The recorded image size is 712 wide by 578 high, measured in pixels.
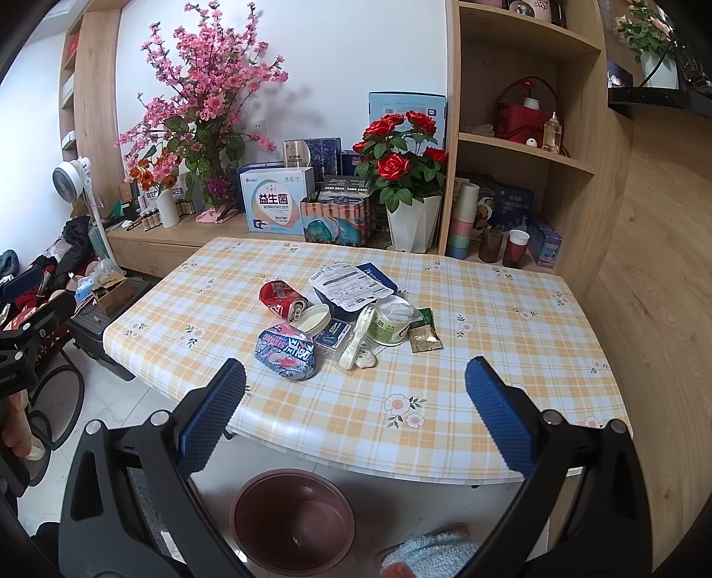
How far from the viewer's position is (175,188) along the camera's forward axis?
1.171 meters

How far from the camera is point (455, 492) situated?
2.019 ft

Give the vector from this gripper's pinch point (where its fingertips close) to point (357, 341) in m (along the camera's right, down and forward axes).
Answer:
(-0.001, 0.059, 0.325)

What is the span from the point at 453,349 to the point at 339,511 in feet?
1.873

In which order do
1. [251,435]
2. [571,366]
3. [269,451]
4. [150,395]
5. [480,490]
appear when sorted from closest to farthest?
1. [251,435]
2. [571,366]
3. [480,490]
4. [269,451]
5. [150,395]

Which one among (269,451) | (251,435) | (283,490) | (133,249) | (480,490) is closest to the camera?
(251,435)

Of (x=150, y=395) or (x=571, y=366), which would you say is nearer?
(x=571, y=366)

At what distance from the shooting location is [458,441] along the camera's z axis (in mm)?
329

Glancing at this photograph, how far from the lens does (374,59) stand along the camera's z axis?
775 millimetres

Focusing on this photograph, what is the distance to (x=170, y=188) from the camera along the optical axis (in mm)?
1083

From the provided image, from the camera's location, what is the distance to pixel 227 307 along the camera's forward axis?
1.912ft

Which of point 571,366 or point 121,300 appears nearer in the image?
point 571,366

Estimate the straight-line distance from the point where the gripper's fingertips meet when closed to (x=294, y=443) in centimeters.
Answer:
30.3

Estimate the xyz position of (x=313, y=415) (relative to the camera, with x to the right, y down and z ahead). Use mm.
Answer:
(-65, 196, 374)

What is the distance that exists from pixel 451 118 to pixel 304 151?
21.44 inches

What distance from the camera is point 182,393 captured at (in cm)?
39.6

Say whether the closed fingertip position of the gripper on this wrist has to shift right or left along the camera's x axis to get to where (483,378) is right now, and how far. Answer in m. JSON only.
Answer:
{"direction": "right", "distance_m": 0.048}

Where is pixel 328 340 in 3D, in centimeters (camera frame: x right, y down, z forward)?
(-4.8, 9.5, 46.2)

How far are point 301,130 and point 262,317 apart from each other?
85.8 centimetres

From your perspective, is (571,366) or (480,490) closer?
(571,366)

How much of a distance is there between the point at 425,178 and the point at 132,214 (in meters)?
1.794

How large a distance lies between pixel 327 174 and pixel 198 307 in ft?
2.081

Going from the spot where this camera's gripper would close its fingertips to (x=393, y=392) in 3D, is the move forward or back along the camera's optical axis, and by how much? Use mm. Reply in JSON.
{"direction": "forward", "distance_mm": 279}

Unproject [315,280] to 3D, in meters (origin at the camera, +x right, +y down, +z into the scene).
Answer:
(-0.086, -0.009, 0.564)

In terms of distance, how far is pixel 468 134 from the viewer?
0.557 m

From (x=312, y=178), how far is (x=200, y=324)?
23.84 inches

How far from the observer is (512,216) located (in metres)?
0.883
